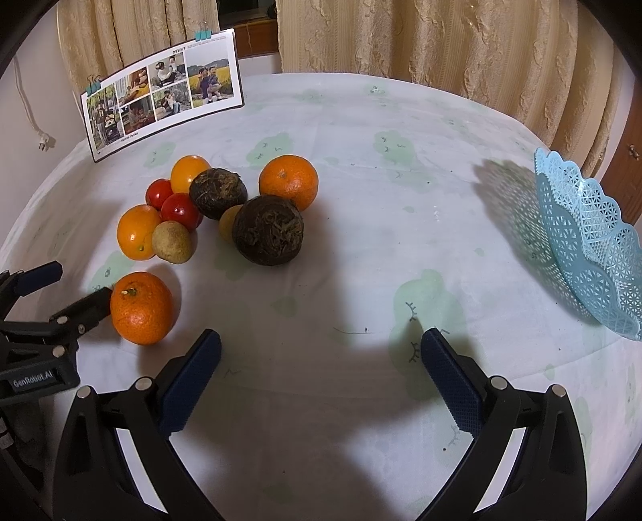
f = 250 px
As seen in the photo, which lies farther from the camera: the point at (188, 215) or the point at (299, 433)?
point at (188, 215)
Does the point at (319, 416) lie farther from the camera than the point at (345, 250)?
No.
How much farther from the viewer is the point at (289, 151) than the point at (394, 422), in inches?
5.0
